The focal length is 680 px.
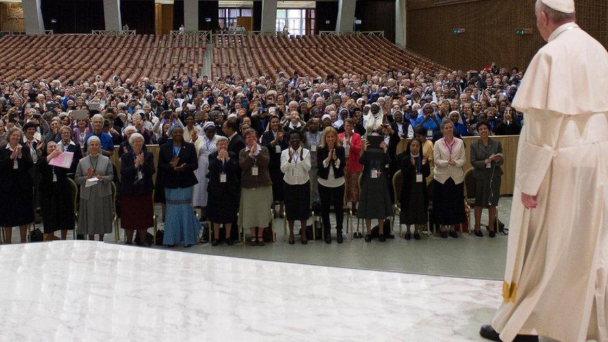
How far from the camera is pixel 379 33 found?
1334 inches

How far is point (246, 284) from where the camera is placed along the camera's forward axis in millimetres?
4277

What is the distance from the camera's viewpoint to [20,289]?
4.10m

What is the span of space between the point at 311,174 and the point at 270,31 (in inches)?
983

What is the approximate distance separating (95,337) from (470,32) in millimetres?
24256

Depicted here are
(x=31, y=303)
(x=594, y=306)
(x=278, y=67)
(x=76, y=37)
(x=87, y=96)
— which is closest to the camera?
(x=594, y=306)

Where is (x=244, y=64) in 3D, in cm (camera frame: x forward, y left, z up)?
(2685, 236, 422)

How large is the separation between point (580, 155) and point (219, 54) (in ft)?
85.2

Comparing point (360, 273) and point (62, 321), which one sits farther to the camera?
point (360, 273)

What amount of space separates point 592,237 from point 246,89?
14337 millimetres

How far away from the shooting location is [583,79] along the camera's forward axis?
322cm

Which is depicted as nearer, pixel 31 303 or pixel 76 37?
pixel 31 303

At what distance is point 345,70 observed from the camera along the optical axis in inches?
983

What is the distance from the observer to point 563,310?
3229mm

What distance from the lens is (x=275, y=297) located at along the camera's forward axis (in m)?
4.01

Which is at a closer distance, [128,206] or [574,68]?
[574,68]

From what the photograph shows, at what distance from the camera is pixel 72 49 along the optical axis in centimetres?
2805

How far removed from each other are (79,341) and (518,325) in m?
2.11

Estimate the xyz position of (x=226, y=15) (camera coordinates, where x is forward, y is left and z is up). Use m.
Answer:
(37.46, 4.31, 8.61)

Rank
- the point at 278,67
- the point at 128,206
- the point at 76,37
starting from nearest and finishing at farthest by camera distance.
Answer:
1. the point at 128,206
2. the point at 278,67
3. the point at 76,37

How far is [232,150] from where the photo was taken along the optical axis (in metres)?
8.55

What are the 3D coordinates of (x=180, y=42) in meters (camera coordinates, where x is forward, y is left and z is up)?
(30.28, 5.51, 5.77)

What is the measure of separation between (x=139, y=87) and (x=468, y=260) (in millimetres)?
11928
